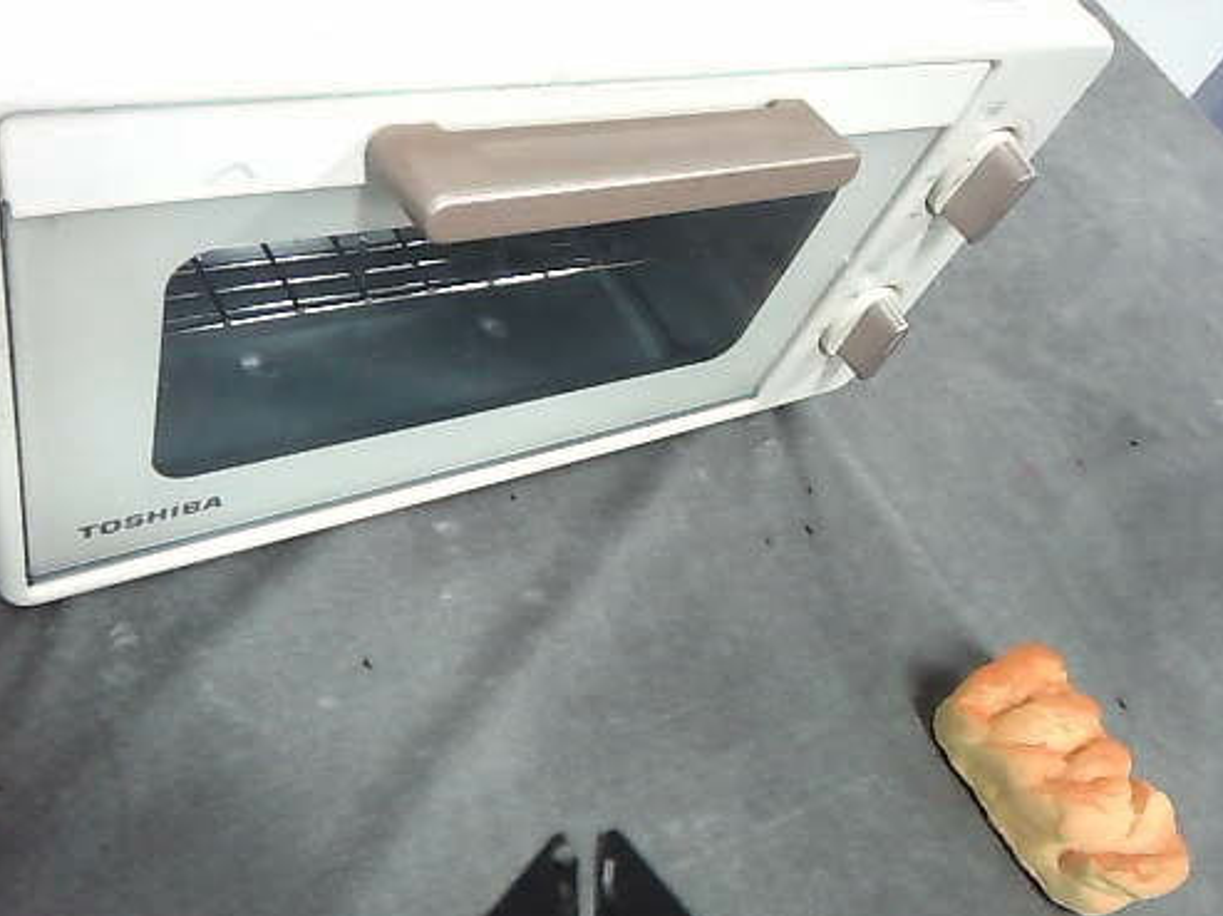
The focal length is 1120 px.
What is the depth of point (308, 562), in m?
0.405
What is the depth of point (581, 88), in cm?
26.7
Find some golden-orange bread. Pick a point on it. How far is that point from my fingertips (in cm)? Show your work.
Where the fingertips would meet: at (588, 825), depth ~ 13.3 cm
Golden-orange bread: at (1025, 738), depth ~ 43.0 cm
Ahead = object depth - fingertip depth = 43.0 - 13.3 = 29.7 cm
Right of the fingertips ~ 16.6 cm
Down from the fingertips ~ 2.7 cm
Distance = sqrt(ahead**2 + right**2 + down**2) = sqrt(29.7**2 + 16.6**2 + 2.7**2) = 34.1 cm
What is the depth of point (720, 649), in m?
0.451
